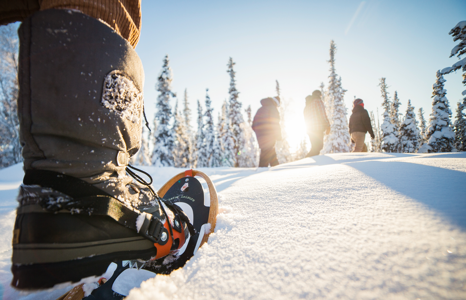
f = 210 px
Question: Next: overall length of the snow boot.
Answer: around 36.4 cm

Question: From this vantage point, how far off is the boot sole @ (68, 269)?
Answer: around 26.7 cm

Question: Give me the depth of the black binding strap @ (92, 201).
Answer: around 29.4 cm

